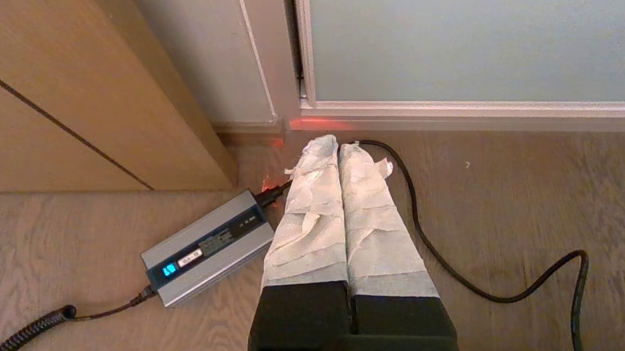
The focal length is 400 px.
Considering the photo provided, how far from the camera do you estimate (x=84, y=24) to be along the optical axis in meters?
0.312

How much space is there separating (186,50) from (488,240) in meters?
0.589

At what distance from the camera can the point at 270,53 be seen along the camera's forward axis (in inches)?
21.84

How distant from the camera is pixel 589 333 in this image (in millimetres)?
662

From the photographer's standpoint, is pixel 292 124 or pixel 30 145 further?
pixel 292 124

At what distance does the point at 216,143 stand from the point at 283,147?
0.188 metres

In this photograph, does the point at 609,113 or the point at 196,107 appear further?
the point at 609,113

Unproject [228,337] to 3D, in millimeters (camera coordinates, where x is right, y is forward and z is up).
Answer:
(-144, 672, -276)

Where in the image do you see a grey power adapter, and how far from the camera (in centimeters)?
[207, 248], 66.8 centimeters

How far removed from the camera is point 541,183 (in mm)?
746

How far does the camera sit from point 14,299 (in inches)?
27.84

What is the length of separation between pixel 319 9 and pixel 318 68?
13.2cm

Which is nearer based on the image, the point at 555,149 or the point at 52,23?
the point at 52,23

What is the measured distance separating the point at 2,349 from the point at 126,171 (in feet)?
1.247

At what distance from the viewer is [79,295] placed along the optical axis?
0.705 m

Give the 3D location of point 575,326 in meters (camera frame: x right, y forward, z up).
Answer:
(0.426, 0.663, -0.245)

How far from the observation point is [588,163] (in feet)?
2.482

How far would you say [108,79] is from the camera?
38.8 centimetres
